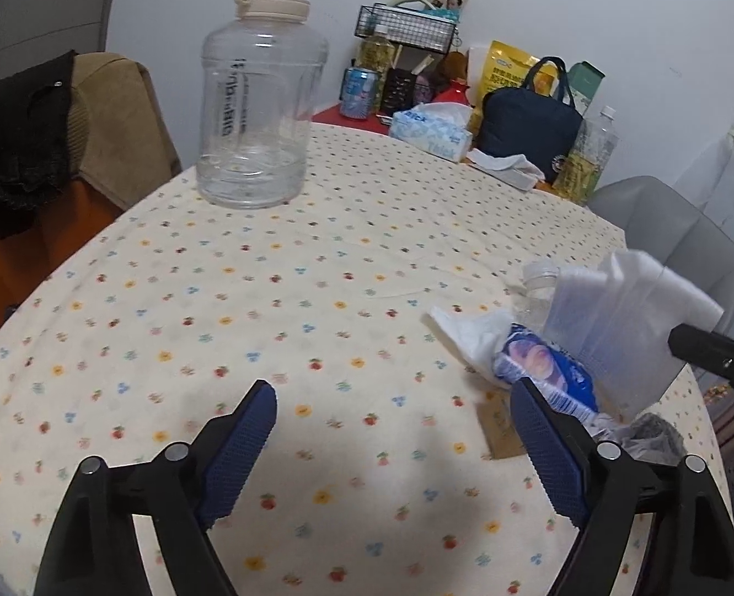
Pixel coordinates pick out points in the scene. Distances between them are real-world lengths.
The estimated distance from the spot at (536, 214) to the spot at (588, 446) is 19.2 inches.
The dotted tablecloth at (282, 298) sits 9.1 inches from the camera.
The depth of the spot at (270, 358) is 7.7 inches.
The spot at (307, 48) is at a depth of 9.3 inches.
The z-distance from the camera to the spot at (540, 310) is 9.5 inches.
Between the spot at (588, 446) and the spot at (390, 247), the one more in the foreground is the spot at (588, 446).
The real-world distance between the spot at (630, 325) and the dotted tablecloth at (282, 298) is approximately 8.8 inches.
